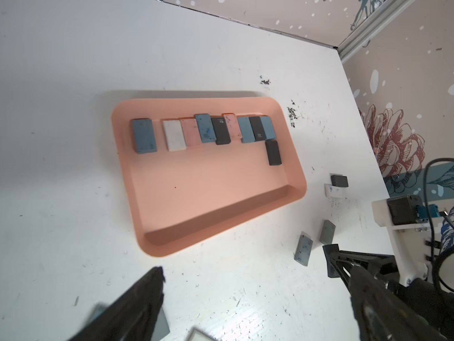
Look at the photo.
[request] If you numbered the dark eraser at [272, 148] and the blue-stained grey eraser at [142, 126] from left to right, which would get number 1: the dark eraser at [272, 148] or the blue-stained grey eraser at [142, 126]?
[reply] the blue-stained grey eraser
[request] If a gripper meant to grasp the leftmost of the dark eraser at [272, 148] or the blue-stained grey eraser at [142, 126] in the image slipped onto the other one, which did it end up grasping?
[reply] the dark eraser
